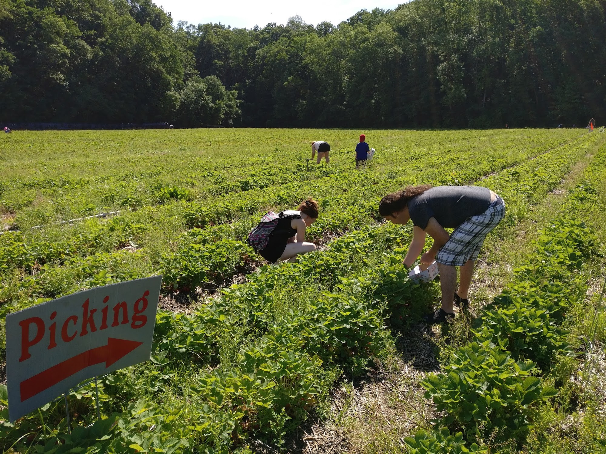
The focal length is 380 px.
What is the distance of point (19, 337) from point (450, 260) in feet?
12.0

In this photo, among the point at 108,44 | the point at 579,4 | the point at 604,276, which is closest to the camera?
the point at 604,276

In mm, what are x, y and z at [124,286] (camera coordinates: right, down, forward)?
(-1130, 378, 2410)

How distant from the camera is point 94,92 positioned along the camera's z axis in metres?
53.4

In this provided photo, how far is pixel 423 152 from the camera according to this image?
19.2m

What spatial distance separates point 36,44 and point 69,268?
6258 cm

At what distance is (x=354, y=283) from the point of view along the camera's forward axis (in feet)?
14.4

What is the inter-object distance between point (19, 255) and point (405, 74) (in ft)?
198

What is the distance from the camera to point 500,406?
104 inches

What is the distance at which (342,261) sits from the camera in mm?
5387

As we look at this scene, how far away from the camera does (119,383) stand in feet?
9.74

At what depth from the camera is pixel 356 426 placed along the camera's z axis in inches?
114

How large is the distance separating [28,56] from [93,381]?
214 ft

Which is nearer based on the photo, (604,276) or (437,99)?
(604,276)

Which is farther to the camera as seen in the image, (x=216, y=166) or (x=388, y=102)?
(x=388, y=102)

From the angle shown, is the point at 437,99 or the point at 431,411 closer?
the point at 431,411

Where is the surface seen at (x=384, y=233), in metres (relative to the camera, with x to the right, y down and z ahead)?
(1.40, 0.11, 6.60)

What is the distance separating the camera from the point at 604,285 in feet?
12.5

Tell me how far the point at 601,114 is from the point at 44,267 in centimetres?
5664

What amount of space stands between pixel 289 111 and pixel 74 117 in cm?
3331

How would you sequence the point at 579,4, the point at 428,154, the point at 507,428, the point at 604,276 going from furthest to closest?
the point at 579,4
the point at 428,154
the point at 604,276
the point at 507,428

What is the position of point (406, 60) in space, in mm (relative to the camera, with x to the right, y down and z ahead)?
(15544, -25084, 57500)

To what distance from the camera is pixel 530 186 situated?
960cm
